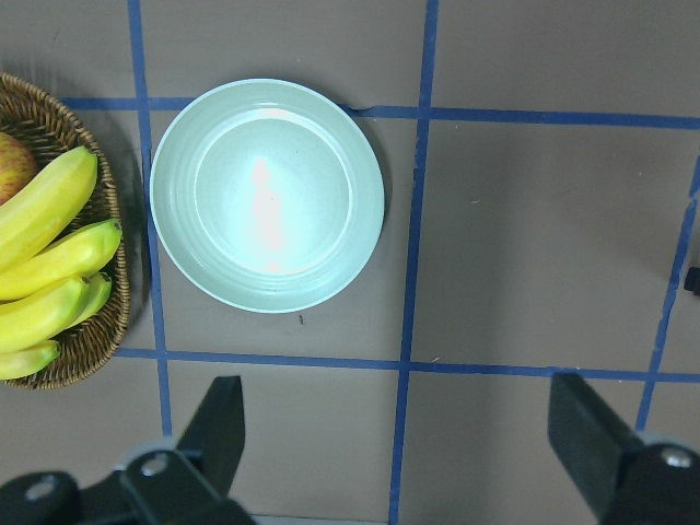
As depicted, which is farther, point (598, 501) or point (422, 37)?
point (422, 37)

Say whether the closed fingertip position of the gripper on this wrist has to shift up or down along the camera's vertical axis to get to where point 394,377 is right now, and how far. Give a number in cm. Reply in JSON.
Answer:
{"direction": "down", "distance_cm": 7.7}

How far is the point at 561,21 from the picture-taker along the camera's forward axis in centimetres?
40.4

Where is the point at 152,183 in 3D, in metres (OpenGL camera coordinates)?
(-0.171, 0.065, -0.425)

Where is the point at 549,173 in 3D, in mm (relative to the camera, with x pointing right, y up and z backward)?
(164, 75, -439)

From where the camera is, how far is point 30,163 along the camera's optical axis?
0.41 metres

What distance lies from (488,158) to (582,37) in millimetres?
117

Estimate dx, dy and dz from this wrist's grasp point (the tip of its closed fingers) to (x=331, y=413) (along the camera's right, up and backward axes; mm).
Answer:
(-38, -117, -360)

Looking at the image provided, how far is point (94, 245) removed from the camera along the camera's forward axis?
1.329 ft

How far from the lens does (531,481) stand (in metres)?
0.54

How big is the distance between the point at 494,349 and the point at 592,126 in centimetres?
21.8

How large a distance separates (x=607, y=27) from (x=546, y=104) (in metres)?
0.07

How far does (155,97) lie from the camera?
0.43 meters

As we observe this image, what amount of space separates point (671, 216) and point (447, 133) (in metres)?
0.21

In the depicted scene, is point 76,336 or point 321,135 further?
point 76,336

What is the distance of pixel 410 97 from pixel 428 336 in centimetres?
21.9

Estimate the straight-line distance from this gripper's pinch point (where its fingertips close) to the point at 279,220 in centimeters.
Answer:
31.4

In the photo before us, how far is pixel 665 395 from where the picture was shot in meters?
0.50

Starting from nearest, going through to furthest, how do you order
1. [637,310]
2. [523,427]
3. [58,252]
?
[58,252] → [637,310] → [523,427]

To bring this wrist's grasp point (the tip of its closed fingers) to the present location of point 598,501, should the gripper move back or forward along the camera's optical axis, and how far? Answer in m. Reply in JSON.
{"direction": "back", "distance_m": 0.047}

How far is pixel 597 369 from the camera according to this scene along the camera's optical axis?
0.49 metres

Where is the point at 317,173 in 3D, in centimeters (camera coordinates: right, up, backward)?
(-3.5, 7.5, -44.0)

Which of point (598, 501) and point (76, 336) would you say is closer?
point (598, 501)

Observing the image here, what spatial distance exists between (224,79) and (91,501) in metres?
0.39

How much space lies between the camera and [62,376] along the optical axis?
0.47 meters

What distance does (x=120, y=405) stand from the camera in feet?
1.72

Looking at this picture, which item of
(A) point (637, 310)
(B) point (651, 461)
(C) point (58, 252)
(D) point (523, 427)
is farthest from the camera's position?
(D) point (523, 427)
